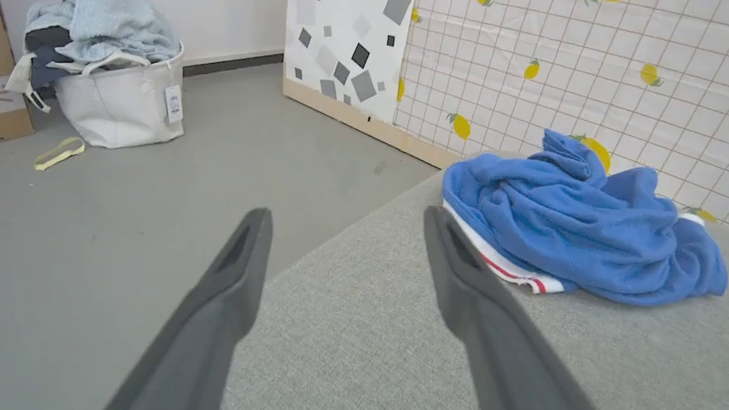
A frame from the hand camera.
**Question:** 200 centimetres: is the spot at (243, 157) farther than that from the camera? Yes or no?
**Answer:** No

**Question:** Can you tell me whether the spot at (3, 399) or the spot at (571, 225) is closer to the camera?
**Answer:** The spot at (571, 225)

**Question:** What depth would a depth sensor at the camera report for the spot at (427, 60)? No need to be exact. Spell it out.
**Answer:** One hundred ten centimetres

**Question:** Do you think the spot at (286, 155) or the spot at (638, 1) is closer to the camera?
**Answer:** The spot at (638, 1)

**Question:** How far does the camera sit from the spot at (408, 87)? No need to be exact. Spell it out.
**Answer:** One hundred seventeen centimetres

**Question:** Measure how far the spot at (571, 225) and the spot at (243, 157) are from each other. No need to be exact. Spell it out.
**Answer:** One hundred one centimetres

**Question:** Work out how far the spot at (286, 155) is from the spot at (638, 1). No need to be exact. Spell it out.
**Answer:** Ninety-one centimetres

